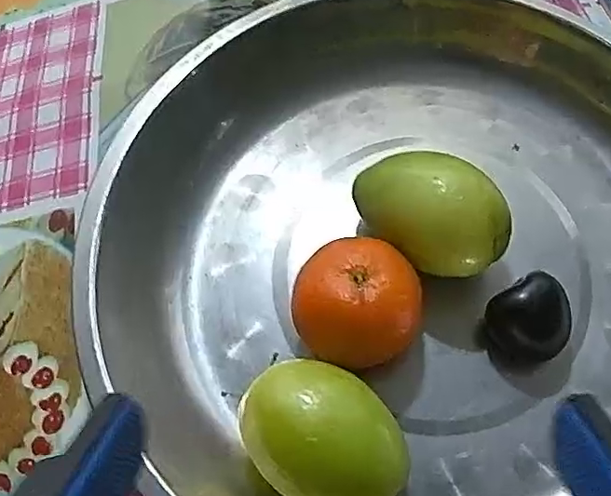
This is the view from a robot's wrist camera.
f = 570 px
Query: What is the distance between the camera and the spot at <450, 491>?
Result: Roughly 16 cm.
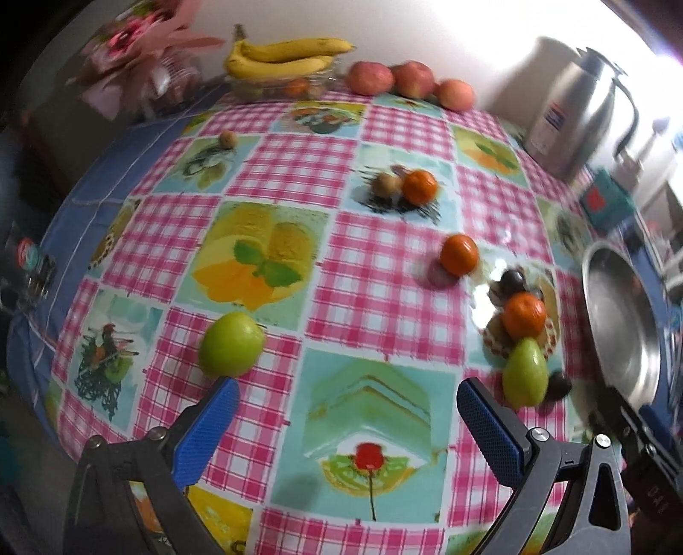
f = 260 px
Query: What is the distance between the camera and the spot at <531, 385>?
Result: Roughly 14 cm.
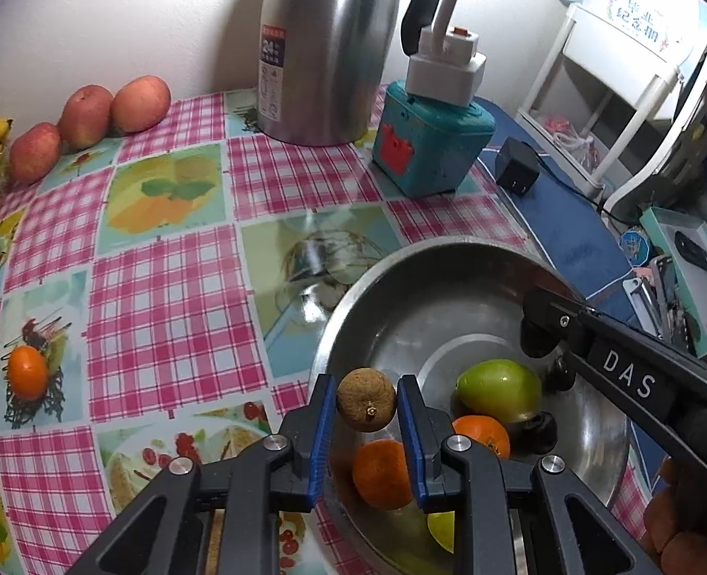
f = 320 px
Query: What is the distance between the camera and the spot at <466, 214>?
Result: Roughly 27 cm.
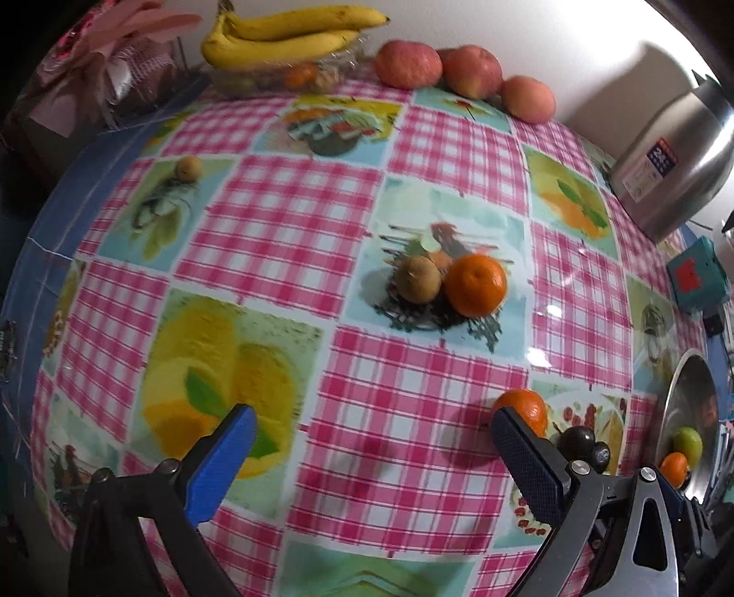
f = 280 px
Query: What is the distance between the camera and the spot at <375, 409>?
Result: Roughly 15 cm.
